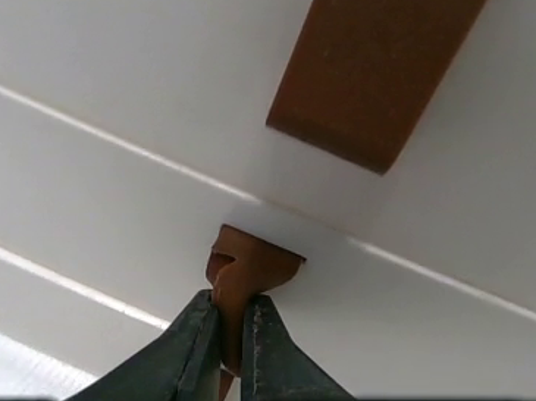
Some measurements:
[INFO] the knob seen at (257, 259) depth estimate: 13.1cm
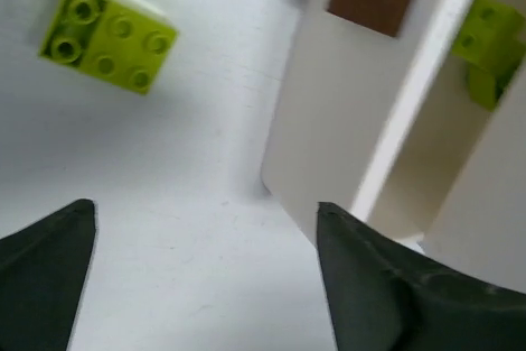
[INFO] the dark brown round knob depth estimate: 17.1cm
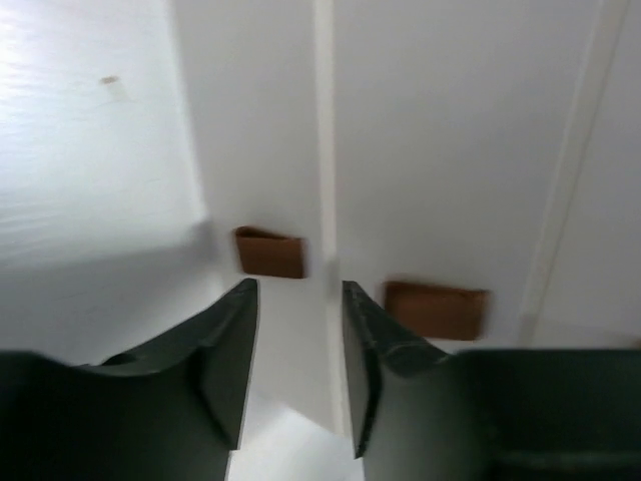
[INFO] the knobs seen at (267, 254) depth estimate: 17.8cm
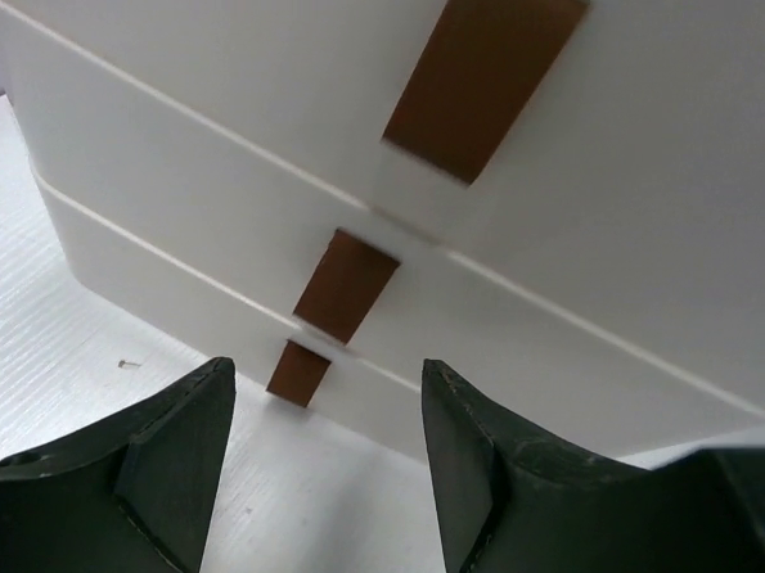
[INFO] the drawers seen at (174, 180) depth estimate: 15.2cm
